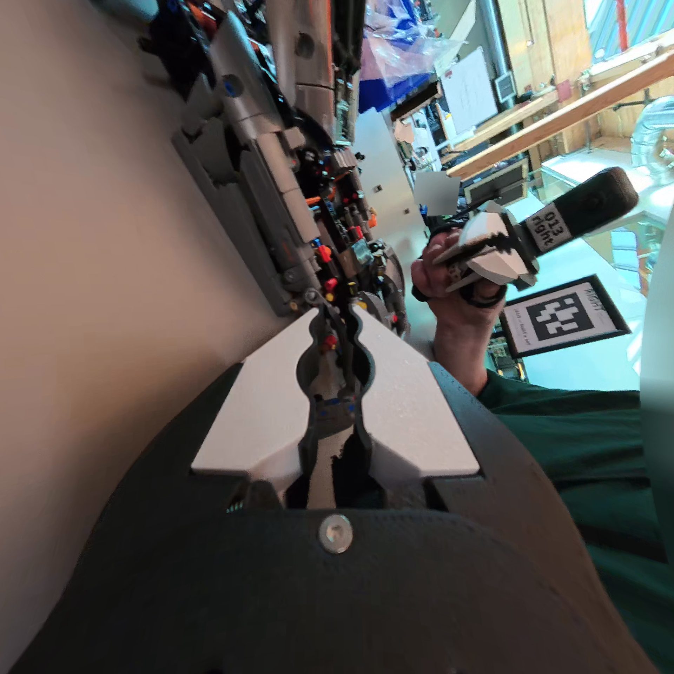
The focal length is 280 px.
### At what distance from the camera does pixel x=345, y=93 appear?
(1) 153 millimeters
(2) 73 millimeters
1

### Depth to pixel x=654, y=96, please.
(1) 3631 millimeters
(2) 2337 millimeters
1

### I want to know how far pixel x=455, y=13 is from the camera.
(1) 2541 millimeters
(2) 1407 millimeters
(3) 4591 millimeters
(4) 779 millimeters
3

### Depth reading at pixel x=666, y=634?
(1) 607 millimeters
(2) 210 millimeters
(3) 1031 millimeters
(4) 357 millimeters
2

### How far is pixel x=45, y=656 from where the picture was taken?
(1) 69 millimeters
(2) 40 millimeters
2

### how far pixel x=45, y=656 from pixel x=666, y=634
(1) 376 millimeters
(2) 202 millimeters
1

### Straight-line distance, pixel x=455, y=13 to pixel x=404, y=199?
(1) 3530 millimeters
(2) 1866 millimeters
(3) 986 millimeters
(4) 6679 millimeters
4

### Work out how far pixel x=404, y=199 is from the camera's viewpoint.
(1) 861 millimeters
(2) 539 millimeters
2

